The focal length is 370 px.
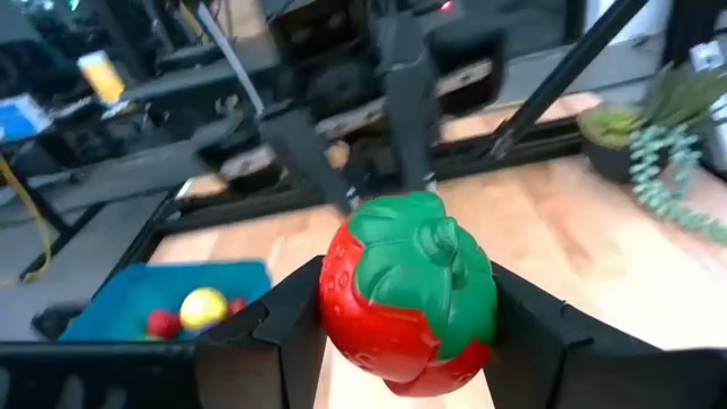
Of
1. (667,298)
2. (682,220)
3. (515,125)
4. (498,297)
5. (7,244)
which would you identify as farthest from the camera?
(7,244)

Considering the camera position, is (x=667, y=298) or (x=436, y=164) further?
(x=436, y=164)

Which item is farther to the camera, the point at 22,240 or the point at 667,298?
the point at 22,240

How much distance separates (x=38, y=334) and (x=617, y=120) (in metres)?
0.70

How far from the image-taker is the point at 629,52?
2709 millimetres

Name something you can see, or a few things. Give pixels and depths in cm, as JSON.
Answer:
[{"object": "red toy strawberry", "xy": [410, 290], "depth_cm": 7.2}]

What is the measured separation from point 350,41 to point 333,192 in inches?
3.42

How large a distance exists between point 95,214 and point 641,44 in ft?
13.79

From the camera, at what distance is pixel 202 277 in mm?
380

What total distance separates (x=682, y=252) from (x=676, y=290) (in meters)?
0.05

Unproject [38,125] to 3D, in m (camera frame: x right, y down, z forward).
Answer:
(-1.436, -0.361, 1.589)

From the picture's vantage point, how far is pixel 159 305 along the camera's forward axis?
1.352ft

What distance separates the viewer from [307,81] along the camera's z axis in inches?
8.34

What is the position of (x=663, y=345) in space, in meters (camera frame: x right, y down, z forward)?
(0.221, 0.103, 0.271)

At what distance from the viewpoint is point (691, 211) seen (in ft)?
1.16

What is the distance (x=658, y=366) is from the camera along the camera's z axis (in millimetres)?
43

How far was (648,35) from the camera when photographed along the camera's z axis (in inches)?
109.21

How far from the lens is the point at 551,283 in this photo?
1.101 ft
